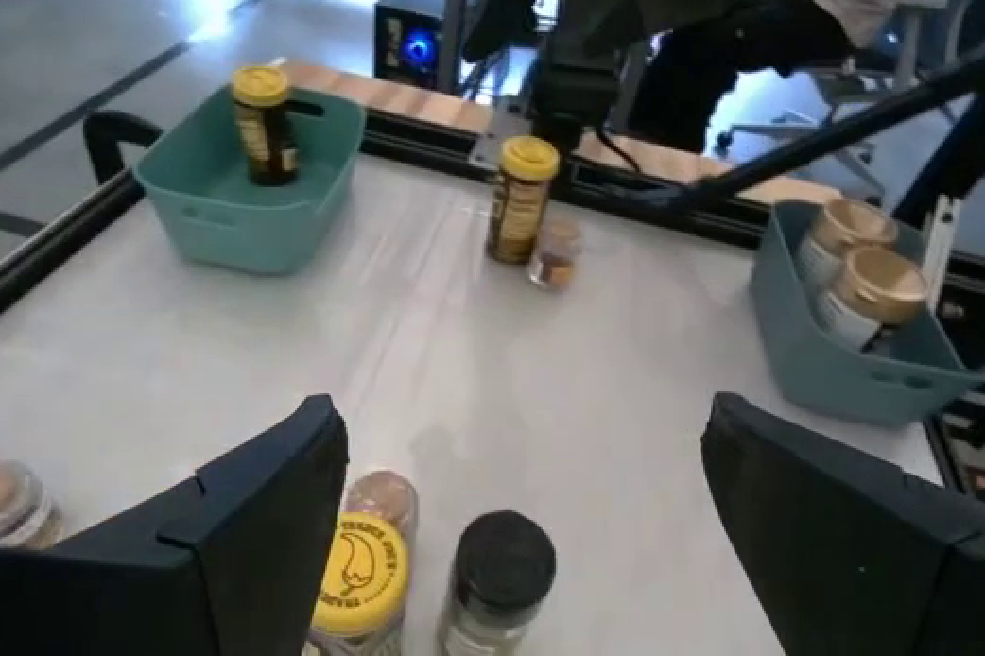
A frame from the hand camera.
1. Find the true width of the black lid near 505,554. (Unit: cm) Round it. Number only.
4
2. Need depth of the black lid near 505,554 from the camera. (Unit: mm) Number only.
273
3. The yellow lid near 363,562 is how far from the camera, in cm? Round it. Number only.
25
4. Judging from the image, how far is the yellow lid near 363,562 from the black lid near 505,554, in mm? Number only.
63
